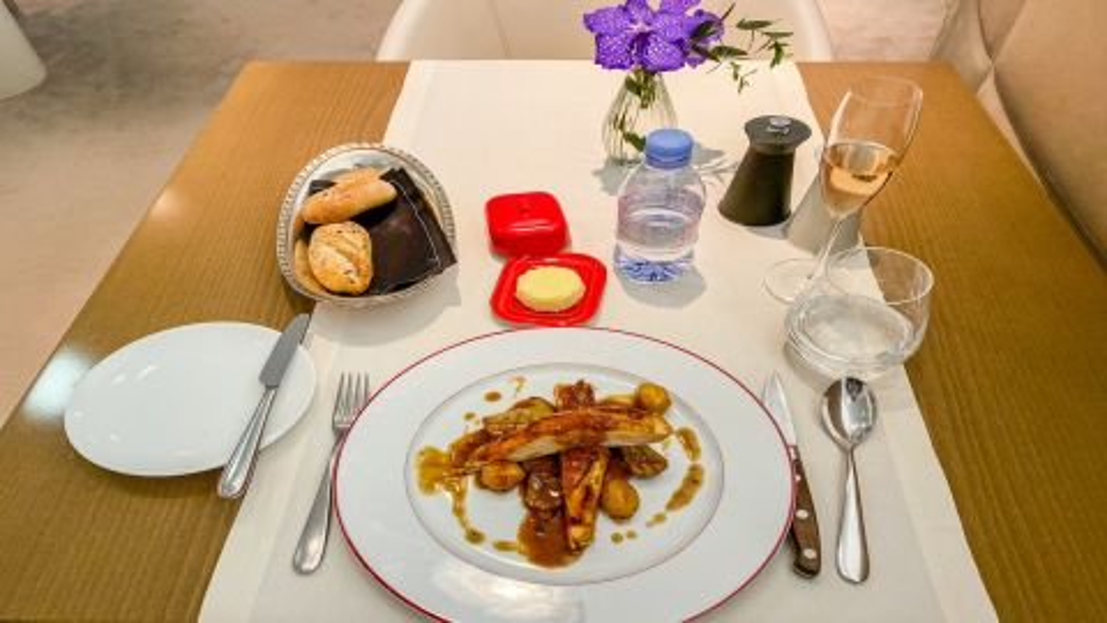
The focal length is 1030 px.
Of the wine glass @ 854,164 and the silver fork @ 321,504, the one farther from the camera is the wine glass.
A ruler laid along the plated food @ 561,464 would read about 17.9 cm.
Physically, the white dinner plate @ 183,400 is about 17.6 cm in length.
